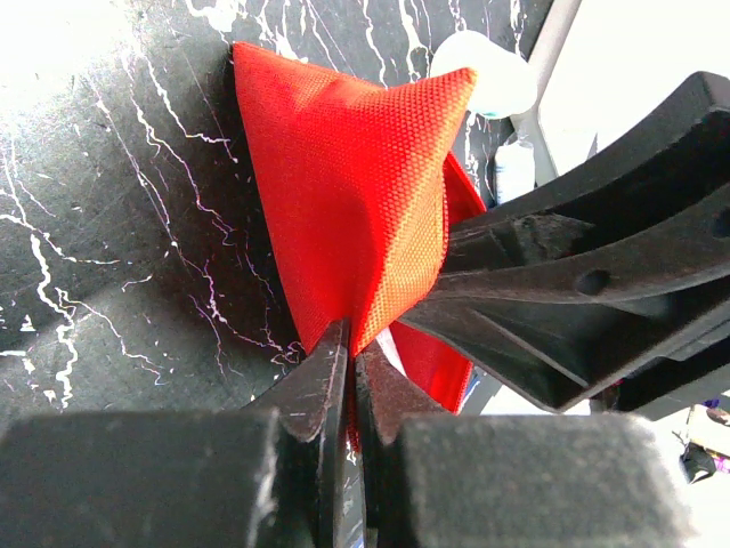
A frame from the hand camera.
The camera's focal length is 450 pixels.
- Determine whether the spot at <387, 136> is located at a distance greater than 0.054 metres from the camera.
= yes
- Determine whether the spot at <585, 224> is located at a distance greater than 0.12 metres from the camera.
= yes
- Determine whether the spot at <707, 292> is located at a distance greater than 0.06 metres from the camera.
= yes
- Determine whether the spot at <566, 111> is located at a distance greater than 1.2 metres from the camera.
= no
